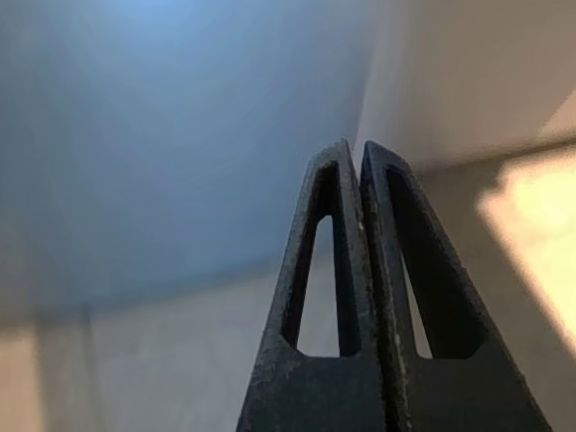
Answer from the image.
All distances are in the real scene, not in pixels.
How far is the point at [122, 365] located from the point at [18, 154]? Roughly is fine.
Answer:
about 0.43 metres
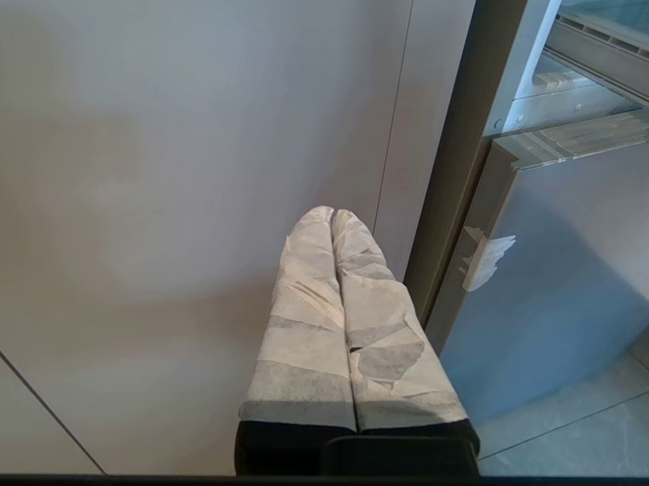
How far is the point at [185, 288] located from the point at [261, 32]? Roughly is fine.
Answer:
about 0.28 metres
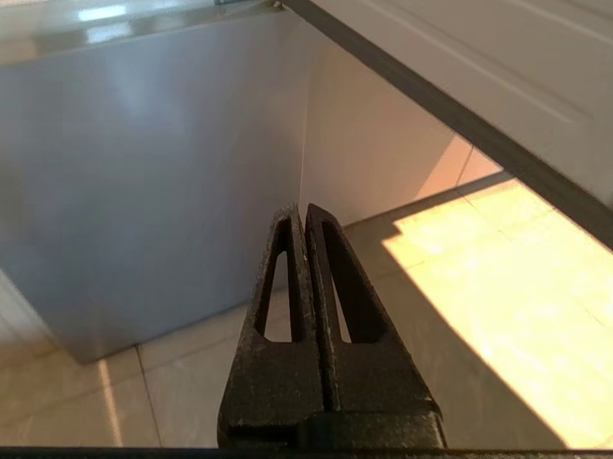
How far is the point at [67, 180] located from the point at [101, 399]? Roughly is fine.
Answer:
about 0.59 metres
